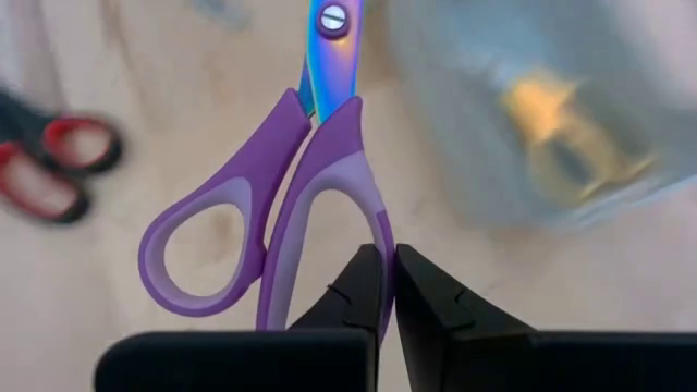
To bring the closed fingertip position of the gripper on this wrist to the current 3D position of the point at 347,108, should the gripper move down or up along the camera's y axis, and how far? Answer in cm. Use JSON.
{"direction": "up", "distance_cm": 4.3}

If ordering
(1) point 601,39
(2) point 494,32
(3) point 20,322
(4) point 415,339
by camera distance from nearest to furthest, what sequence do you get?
(4) point 415,339, (3) point 20,322, (1) point 601,39, (2) point 494,32

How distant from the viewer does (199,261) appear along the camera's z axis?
0.220 meters

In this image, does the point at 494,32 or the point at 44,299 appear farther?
the point at 494,32

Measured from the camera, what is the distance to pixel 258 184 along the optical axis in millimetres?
100

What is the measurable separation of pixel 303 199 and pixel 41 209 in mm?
217

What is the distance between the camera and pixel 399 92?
0.838 ft

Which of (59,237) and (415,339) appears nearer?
(415,339)

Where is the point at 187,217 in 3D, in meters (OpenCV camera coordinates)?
(-0.047, 0.006, 0.104)

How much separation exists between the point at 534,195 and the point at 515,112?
60 mm

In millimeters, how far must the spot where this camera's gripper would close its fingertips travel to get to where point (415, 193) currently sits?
137

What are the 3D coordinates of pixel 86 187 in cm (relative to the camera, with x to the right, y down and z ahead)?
(-16.8, -0.6, 22.4)

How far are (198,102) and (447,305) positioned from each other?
0.755ft

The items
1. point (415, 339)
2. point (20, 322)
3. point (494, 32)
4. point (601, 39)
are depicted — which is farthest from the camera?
point (494, 32)

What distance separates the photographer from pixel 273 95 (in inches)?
9.76

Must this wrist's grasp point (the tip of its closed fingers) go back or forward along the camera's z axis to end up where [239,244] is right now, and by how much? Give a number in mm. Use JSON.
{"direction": "forward", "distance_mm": 115}

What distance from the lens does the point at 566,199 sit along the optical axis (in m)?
0.226

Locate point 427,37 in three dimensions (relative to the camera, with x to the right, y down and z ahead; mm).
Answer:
(59, -120, 264)

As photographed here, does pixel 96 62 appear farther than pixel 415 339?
Yes

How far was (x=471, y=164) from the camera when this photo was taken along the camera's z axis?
245 millimetres

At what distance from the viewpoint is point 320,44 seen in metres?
0.095

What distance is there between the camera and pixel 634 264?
0.784ft

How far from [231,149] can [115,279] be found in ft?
0.349

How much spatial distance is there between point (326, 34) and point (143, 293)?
0.646ft

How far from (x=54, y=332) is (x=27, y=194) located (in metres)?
0.088

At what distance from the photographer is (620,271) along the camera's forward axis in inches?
9.34

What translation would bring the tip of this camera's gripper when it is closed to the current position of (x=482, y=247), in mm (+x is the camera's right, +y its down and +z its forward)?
(79, 15, 126)
